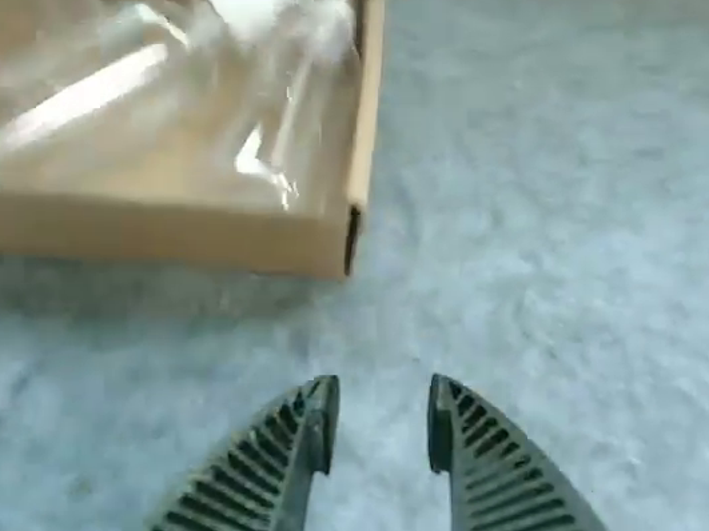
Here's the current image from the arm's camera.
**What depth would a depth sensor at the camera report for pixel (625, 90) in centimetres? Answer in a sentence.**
It's about 28.0cm away.

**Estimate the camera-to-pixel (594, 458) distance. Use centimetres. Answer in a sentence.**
The depth is 17.7cm.

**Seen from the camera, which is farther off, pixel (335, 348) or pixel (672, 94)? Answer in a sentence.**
Pixel (672, 94) is farther.

